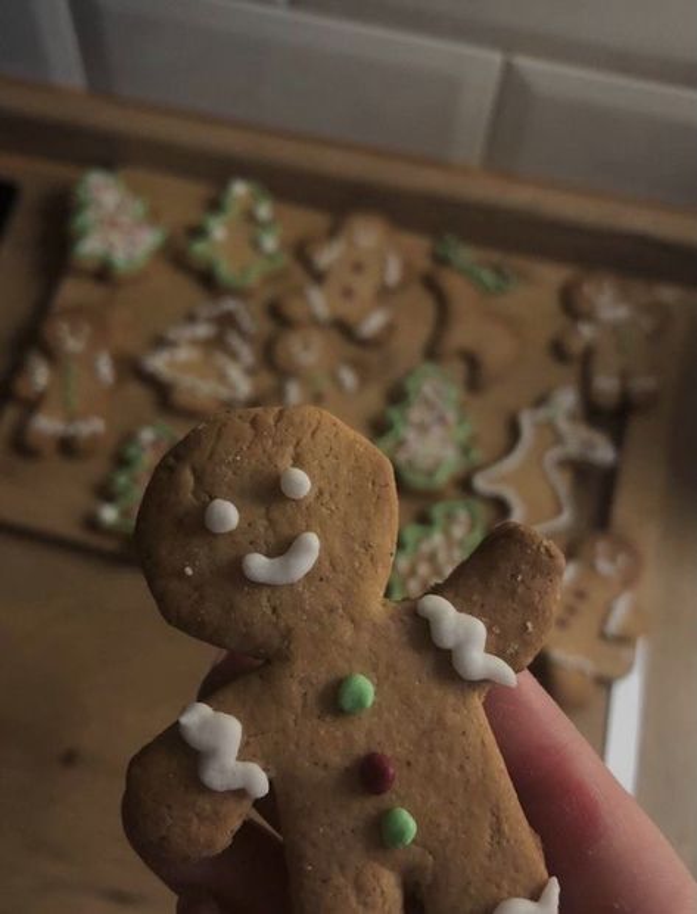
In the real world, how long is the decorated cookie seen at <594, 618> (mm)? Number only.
85
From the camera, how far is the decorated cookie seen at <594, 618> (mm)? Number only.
875
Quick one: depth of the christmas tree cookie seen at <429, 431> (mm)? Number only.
918
